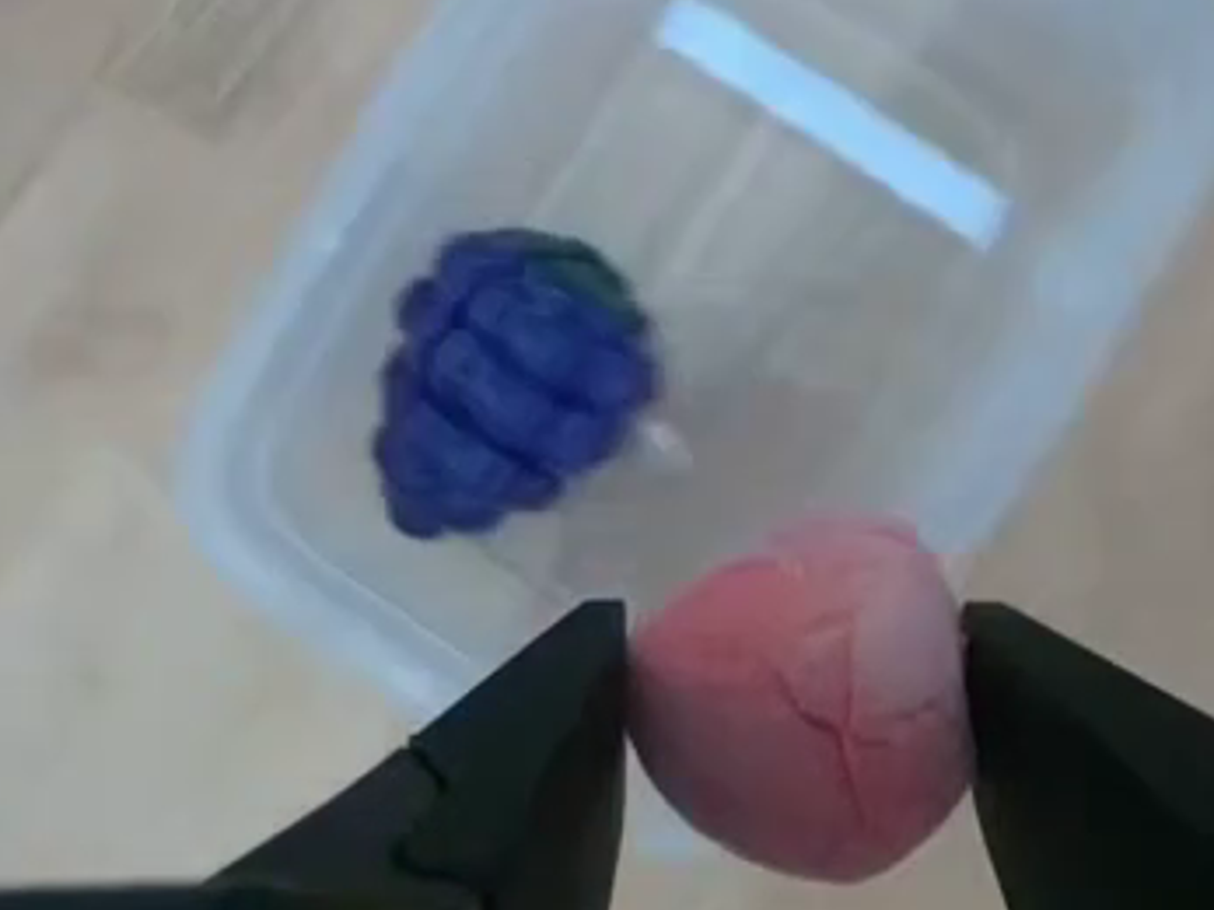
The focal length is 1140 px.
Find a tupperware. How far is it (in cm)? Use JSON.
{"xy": [1110, 211], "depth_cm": 23.4}
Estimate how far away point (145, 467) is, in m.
0.244
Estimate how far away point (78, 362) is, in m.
0.244
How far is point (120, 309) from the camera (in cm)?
24.3
